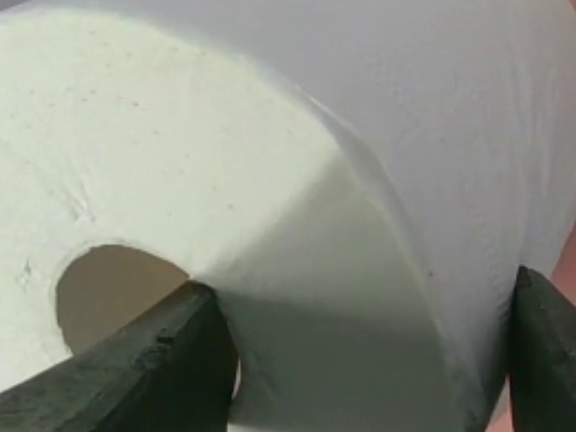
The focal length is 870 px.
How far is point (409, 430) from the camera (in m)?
0.127
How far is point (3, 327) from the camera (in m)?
0.144
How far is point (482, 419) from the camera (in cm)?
12.7
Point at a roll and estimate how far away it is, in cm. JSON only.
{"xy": [323, 109], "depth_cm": 10.7}
